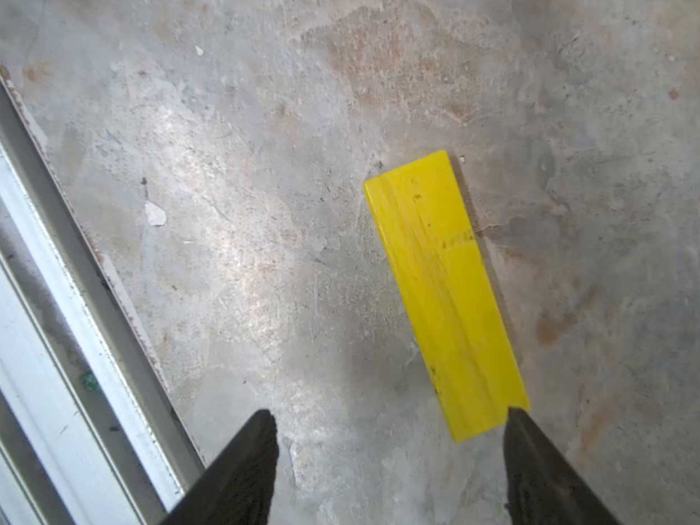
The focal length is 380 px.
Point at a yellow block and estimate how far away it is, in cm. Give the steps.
Position in the image: (416, 202)
Edge pixels: (404, 166), (494, 427)
Size in the image = √((494 − 404)² + (427 − 166)²) = 276 px
Actual size ≈ 9.0 cm
Depth = focal length × actual size ÷ size in the image = 380 × 9.0 ÷ 276 = 12.4 cm
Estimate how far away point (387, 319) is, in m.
0.144
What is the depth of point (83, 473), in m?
0.138
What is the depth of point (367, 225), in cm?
14.1
